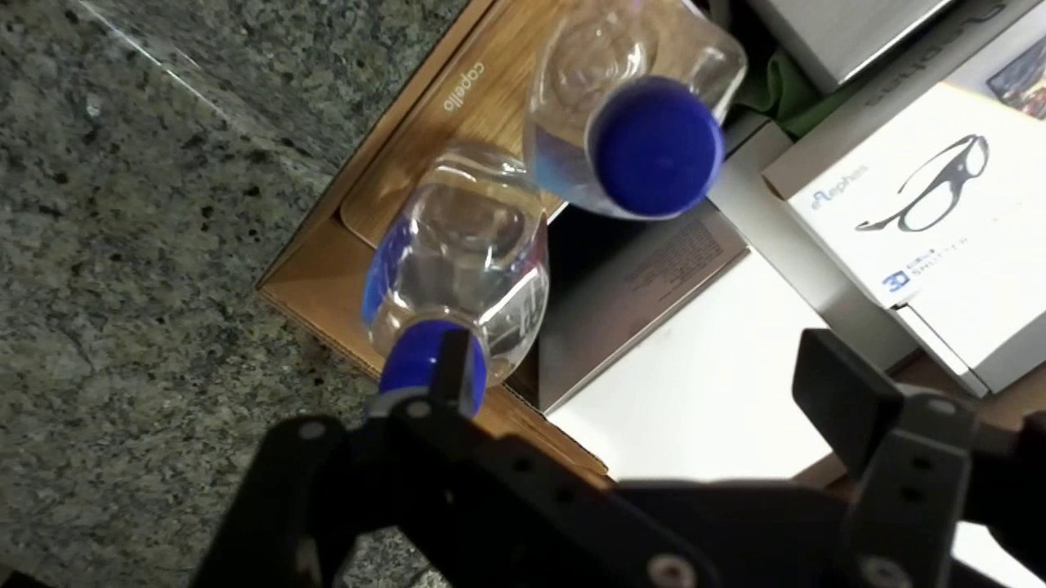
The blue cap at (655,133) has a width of 3.0 centimetres.
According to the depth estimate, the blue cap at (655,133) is 12.8 centimetres from the camera.
